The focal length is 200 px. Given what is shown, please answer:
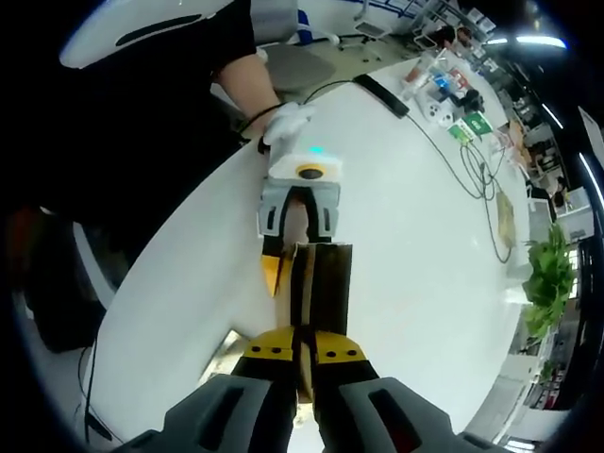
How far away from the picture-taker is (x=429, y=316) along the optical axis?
0.33 metres

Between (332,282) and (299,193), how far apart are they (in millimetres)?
146

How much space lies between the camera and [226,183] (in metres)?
0.27

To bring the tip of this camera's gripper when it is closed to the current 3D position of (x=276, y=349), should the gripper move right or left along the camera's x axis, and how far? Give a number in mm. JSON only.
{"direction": "left", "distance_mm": 28}

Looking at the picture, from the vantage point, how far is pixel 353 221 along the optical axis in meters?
0.32

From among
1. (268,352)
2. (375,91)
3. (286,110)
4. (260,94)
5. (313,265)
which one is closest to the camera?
(268,352)

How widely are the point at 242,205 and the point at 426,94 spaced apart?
63.9 cm

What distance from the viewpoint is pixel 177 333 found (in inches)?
8.32

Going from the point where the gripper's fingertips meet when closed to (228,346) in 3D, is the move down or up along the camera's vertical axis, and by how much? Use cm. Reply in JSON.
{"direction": "down", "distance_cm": 10.3}

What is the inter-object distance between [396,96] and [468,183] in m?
0.33

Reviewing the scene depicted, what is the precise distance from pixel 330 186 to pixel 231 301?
0.20 metres

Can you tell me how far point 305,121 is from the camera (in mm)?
172

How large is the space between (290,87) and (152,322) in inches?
46.15

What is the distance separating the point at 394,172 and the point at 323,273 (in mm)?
332

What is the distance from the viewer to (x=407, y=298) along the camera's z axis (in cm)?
31.9

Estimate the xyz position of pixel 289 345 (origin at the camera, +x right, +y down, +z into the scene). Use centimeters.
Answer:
(-1.1, 5.3, 8.4)

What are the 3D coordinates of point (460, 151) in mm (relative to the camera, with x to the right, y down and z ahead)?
(484, -266, 480)

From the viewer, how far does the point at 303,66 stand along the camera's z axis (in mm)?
955

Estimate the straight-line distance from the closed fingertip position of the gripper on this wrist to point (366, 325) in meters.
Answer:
0.20

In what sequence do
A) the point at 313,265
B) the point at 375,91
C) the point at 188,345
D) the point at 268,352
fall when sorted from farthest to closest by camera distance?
1. the point at 375,91
2. the point at 188,345
3. the point at 313,265
4. the point at 268,352

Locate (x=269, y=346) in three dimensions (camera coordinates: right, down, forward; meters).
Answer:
(-0.020, 0.054, 0.082)

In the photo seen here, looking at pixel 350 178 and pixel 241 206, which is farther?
pixel 350 178

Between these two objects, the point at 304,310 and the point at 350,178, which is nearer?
the point at 304,310

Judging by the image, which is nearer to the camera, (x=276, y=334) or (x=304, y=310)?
(x=276, y=334)

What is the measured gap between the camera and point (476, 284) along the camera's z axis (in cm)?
38.7

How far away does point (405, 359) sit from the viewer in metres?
0.30

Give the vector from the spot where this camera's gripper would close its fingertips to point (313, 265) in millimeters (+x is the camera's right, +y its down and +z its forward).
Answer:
(-10, -37, -13)
